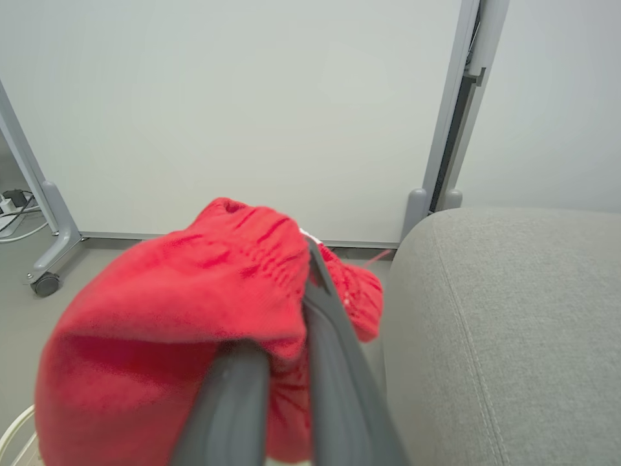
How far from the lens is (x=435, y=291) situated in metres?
0.376

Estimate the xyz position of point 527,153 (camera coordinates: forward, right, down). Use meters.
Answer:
(0.677, 0.458, -0.169)

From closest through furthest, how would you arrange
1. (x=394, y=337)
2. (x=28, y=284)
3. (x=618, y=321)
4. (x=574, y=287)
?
1. (x=618, y=321)
2. (x=574, y=287)
3. (x=394, y=337)
4. (x=28, y=284)

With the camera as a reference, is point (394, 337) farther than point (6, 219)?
No

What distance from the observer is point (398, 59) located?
589 mm

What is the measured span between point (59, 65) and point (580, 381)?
3.112 feet

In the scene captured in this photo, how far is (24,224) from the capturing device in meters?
1.054

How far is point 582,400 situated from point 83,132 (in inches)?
37.06

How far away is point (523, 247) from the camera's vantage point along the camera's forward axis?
378 millimetres

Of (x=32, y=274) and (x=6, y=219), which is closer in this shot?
(x=32, y=274)

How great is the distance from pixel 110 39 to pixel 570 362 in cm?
84.3

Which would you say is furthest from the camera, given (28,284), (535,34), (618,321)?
(28,284)

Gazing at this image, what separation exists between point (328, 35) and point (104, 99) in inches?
19.48

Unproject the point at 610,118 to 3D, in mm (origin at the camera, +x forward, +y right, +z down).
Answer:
(618, 589, -226)

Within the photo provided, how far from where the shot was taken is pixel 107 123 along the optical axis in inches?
27.07

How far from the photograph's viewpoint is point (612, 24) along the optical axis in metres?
0.527

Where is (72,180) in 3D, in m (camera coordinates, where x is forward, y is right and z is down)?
(0.783, -0.623, -0.138)

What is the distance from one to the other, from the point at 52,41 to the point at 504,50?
874 millimetres

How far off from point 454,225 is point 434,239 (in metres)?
0.035

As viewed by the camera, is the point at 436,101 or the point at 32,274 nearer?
the point at 436,101

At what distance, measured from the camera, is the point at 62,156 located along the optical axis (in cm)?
74.2

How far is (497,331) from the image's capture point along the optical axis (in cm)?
29.5

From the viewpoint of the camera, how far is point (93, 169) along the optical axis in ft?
2.496
